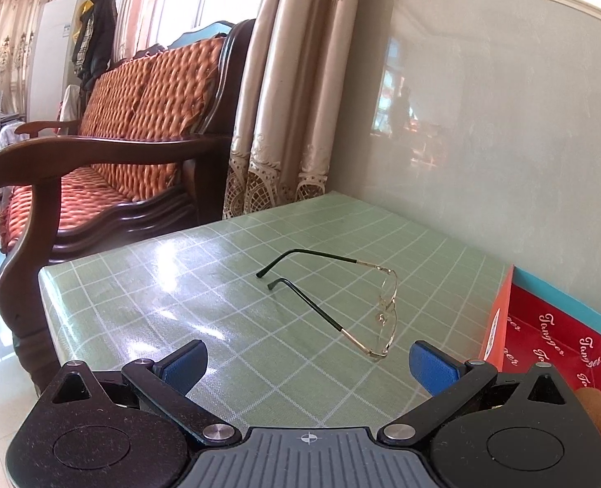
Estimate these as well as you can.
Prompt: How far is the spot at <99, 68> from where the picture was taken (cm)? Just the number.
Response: 134.6

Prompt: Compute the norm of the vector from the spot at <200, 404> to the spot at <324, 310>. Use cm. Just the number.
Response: 13.3

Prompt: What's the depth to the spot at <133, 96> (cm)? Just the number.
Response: 92.9

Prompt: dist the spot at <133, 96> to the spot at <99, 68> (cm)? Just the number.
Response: 90.4

